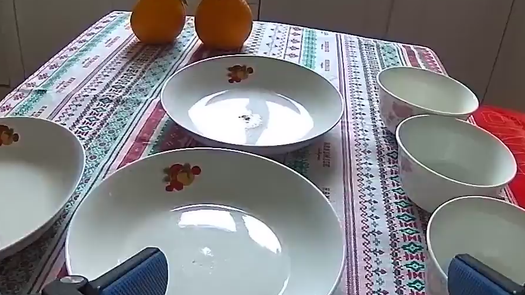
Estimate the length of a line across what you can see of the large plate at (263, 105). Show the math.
True size ≈ 18.1 cm
Edges: (163, 88), (340, 118)
Size in pixels = √((340 − 163)² + (118 − 88)²) = 180 px
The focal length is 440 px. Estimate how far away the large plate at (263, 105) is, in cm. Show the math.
Distance from the camera = focal length × true size ÷ size in pixels = 440 × 18.1 ÷ 180 = 44.2 cm
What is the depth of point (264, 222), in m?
0.322
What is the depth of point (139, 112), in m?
0.433
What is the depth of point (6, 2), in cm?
112.7
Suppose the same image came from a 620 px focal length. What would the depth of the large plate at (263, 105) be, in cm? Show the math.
Distance from the camera = focal length × true size ÷ size in pixels = 620 × 18.1 ÷ 180 = 62.3 cm
